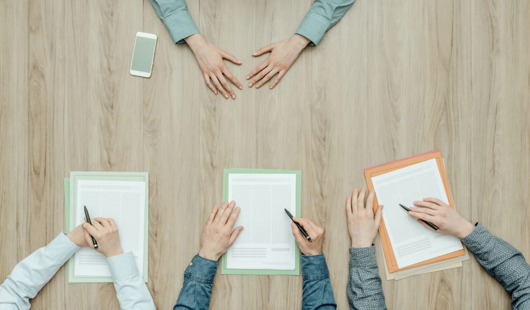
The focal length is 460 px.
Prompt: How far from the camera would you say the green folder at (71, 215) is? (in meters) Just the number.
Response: 1.41

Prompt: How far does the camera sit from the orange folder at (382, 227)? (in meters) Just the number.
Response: 1.42

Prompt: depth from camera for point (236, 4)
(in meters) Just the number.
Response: 1.42

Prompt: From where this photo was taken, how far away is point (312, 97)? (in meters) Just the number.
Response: 1.42

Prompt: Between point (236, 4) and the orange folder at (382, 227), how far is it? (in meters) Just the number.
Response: 0.83

